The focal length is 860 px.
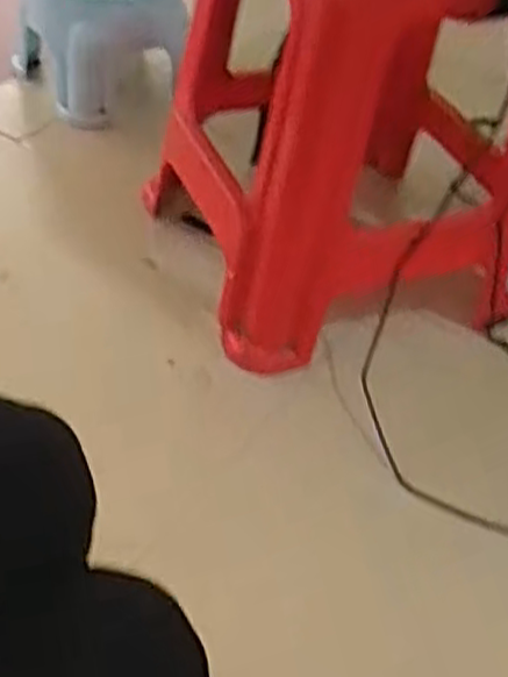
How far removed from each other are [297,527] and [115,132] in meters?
0.73

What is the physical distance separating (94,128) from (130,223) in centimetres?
24.1

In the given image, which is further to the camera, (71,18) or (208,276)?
(71,18)

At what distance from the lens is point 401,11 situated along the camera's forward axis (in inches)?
35.31

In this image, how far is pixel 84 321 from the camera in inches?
42.03

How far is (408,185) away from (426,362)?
40.5cm

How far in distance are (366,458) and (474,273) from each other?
0.957 feet

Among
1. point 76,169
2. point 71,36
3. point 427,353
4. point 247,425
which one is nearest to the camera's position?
point 247,425

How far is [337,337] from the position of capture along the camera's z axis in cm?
105.8

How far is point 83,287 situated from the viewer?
1103 mm

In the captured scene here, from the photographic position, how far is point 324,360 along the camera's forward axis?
1.06m

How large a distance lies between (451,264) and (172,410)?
0.38 m

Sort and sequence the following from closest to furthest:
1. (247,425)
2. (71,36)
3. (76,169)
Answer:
(247,425), (76,169), (71,36)

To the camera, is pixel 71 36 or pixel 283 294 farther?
pixel 71 36

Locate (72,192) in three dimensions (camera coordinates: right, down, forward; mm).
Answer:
(-260, -209, 1228)

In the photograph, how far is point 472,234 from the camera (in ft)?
3.38

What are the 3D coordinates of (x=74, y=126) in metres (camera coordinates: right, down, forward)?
(-0.279, -0.330, 1.334)

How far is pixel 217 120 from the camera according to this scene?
1.25 metres

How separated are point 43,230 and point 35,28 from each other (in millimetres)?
409

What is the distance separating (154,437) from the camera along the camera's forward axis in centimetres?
94.3

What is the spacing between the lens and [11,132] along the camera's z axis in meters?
1.30

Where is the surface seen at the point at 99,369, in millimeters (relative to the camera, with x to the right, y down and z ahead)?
(-182, 36, 1004)

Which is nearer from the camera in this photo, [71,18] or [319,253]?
[319,253]
